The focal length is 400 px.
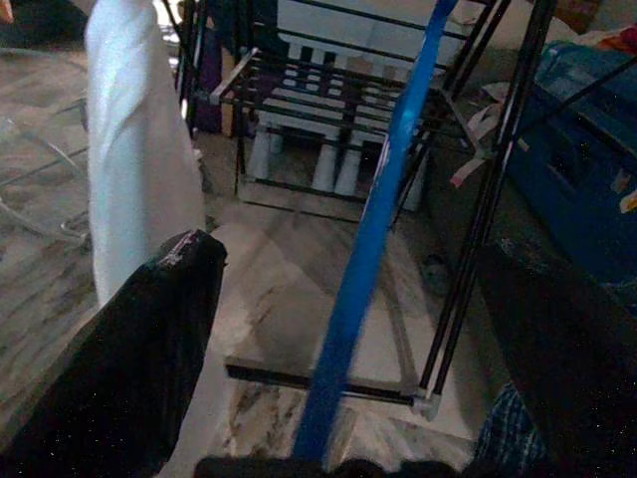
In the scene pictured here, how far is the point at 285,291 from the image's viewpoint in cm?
100.9

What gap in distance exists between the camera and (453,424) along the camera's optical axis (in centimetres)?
85.9

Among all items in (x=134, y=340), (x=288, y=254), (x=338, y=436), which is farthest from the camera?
(x=288, y=254)

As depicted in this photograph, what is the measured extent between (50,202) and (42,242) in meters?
0.154

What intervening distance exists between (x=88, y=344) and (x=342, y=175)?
130.4 centimetres

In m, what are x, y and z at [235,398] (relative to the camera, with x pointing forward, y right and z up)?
(0.782, -0.165, -0.322)

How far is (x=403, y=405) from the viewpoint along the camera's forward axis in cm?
85.7

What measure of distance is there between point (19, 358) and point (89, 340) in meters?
0.909

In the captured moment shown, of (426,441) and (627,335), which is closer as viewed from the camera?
(627,335)

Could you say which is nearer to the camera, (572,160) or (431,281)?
(572,160)

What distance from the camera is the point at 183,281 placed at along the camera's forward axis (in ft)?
0.252

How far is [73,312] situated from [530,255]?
969mm

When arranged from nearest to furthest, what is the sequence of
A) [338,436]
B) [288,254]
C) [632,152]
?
[632,152], [338,436], [288,254]

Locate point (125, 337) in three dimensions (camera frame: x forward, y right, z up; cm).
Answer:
(6.2, -3.0, -1.6)

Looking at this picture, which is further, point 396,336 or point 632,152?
point 396,336

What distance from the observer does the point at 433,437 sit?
2.703ft

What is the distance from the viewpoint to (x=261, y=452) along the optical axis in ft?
2.368

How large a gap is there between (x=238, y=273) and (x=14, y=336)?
473 mm

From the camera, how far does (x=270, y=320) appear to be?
935 millimetres

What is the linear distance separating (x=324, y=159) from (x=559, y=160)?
771 millimetres

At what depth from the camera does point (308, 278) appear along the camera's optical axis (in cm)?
106.3

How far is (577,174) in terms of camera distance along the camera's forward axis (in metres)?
0.639

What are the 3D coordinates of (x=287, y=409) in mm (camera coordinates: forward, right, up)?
(787, -64, -345)
